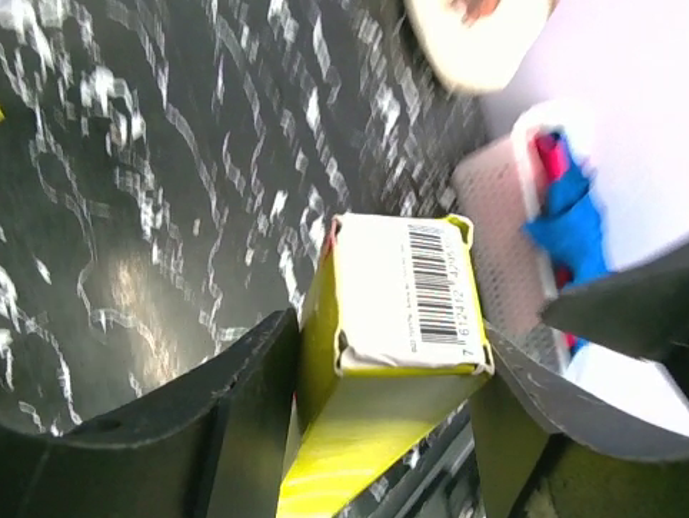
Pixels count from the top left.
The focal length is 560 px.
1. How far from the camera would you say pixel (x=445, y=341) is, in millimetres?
96
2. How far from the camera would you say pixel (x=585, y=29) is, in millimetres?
740
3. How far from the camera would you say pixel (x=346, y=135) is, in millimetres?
533
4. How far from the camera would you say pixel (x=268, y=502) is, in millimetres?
110
